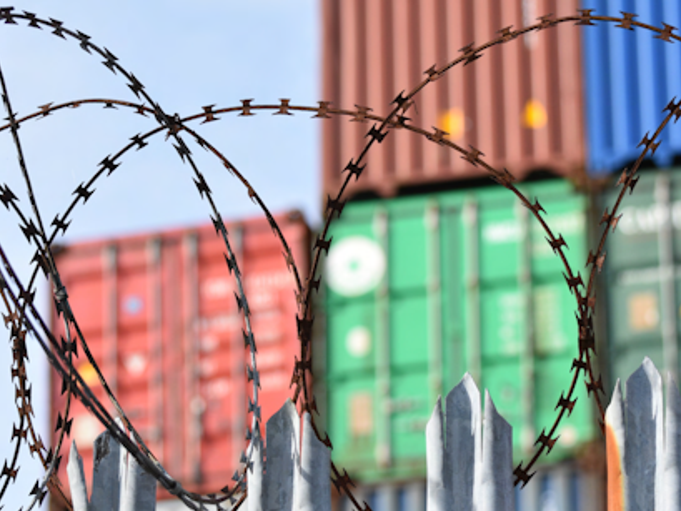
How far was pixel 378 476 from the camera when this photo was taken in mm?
29798

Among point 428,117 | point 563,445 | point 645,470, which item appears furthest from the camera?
point 428,117

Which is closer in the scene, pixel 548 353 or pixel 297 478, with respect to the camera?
pixel 297 478

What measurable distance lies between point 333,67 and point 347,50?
0.47 m

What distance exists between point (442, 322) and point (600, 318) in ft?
10.2

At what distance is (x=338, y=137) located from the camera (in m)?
34.0

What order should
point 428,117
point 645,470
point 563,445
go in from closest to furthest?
point 645,470, point 563,445, point 428,117

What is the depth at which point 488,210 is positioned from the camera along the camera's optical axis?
3135cm

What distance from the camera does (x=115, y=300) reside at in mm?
33257

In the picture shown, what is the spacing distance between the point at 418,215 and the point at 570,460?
6.24 meters

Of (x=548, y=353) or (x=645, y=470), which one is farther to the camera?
(x=548, y=353)

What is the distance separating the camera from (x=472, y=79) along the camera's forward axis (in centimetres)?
3380

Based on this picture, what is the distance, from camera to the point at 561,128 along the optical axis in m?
32.1

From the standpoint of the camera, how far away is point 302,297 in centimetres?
661

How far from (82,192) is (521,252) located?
24102mm

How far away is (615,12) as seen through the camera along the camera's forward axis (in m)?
32.2

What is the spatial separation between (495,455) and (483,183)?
25.7 m

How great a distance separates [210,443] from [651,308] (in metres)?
8.86

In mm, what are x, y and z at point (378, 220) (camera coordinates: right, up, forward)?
(759, 693, 32152)

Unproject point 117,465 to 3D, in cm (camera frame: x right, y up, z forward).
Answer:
(-93, -88, 680)

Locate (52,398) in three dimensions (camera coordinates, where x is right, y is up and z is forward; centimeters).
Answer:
(-583, -290, 3303)

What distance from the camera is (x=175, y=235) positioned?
33.2 m

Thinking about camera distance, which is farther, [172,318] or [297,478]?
[172,318]
